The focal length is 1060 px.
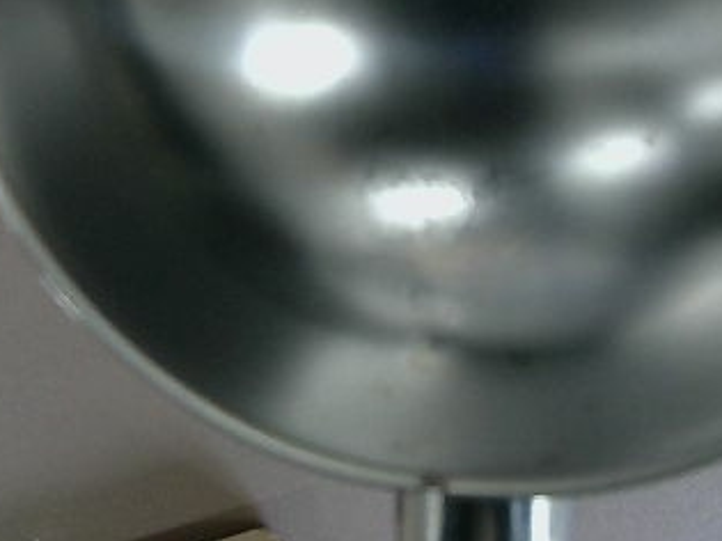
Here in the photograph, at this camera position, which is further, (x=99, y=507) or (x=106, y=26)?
(x=99, y=507)

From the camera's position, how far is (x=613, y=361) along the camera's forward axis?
4.06 inches

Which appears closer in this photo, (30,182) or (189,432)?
(30,182)

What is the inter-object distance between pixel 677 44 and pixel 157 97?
0.05 metres

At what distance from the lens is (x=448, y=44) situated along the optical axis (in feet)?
0.36

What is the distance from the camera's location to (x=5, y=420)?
0.26m

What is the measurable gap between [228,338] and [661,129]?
0.05 meters

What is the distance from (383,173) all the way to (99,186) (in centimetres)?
2.8

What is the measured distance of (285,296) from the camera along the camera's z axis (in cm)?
10.5

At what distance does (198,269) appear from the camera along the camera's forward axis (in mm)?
104

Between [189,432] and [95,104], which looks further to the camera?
[189,432]

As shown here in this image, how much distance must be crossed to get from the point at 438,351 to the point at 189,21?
41mm

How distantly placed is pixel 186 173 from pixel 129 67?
0.039 ft

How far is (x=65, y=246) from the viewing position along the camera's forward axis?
97mm

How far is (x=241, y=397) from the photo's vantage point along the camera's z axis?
100 millimetres

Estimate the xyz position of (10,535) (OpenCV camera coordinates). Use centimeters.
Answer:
(-8.8, 6.6, 27.6)

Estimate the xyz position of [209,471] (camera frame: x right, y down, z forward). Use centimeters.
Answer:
(-3.7, 4.9, 27.0)

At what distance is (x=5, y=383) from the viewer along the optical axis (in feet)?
0.85

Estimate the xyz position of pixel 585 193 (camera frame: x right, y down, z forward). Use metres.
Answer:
(0.023, -0.008, 0.108)

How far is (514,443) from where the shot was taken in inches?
3.96
